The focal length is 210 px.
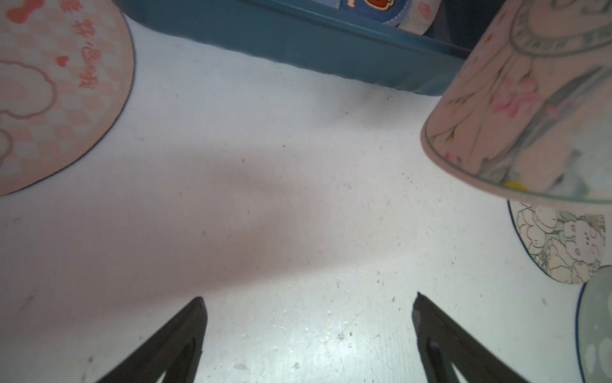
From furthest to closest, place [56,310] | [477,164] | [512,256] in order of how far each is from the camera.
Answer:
[512,256] > [56,310] > [477,164]

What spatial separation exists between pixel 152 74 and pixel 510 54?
0.22m

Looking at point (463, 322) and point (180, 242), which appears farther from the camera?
point (463, 322)

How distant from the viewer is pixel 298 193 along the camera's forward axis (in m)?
0.18

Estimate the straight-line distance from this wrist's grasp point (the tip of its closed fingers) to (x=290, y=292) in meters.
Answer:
0.07

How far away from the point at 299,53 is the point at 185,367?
191 millimetres

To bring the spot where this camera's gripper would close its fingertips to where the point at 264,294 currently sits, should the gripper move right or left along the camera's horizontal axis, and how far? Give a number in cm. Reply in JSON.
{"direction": "left", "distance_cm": 3.2}

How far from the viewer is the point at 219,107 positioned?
17.2 centimetres

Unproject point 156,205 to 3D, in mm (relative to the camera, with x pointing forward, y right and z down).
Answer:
(149, -104, 11)

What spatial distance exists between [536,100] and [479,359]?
99 mm

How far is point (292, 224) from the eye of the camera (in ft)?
0.57

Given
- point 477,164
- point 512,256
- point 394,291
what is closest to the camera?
point 477,164

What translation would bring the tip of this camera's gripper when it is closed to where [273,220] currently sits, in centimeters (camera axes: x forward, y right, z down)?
(7.4, -2.7, -2.6)

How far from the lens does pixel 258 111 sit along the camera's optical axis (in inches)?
7.13

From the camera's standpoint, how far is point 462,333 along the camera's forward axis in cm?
7.1

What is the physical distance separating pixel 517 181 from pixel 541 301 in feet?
0.82

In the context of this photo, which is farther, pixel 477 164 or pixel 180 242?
pixel 180 242

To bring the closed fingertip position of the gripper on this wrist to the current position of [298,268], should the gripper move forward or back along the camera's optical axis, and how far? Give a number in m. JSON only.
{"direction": "forward", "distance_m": 0.073}

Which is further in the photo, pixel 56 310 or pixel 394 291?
pixel 394 291

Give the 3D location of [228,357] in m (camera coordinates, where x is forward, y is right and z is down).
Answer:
(0.145, -0.053, 0.107)

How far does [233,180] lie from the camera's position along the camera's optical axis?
0.544ft

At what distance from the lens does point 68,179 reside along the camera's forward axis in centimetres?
13.7

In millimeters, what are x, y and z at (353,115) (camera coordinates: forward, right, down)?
(207, 45, -66)

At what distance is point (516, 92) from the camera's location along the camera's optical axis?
95 millimetres

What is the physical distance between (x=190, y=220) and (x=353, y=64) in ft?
0.56

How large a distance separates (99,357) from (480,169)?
230 millimetres

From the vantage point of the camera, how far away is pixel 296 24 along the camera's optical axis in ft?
0.46
